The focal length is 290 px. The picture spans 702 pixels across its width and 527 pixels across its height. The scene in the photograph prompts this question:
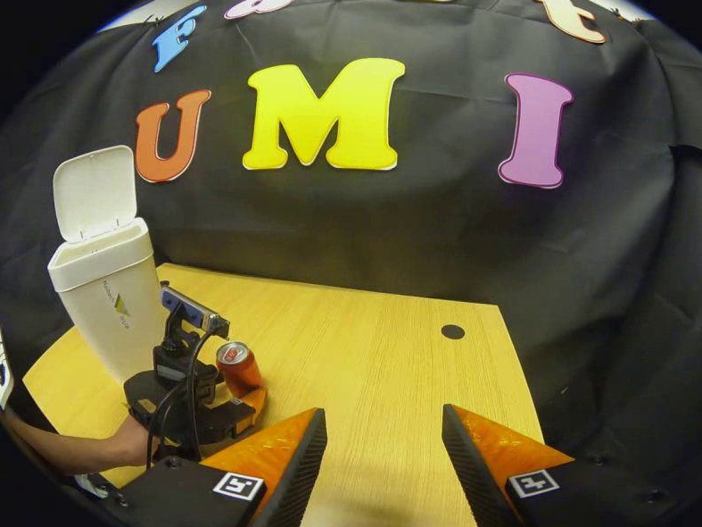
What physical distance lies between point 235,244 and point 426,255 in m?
0.478

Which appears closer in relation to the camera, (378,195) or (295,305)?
(378,195)

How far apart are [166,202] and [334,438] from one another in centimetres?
76.7

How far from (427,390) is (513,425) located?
0.532ft

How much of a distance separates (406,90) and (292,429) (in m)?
0.602

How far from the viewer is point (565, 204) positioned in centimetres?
48.0

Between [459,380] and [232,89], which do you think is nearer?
[459,380]

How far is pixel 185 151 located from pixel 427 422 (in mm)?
847

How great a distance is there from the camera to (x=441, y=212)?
21.83 inches

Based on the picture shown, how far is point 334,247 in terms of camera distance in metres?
0.655

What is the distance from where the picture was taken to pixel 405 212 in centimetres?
57.0

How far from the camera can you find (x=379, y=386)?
0.434m

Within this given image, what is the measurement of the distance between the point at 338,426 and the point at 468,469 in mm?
334

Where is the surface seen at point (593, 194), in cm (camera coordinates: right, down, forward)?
(53.1, -19.5, 45.0)

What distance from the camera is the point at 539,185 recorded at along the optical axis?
0.474 m

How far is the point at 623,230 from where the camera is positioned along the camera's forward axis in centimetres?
45.3

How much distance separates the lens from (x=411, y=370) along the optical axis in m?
0.469

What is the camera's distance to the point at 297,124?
52.3 cm

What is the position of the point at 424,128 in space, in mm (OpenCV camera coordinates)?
(131, -299, 481)

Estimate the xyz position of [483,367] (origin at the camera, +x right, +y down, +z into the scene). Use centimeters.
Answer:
(24.4, 21.9, 45.8)

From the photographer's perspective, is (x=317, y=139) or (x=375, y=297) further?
(x=375, y=297)

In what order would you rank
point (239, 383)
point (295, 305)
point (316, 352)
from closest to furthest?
point (239, 383), point (316, 352), point (295, 305)

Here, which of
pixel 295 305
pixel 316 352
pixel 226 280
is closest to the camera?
pixel 316 352
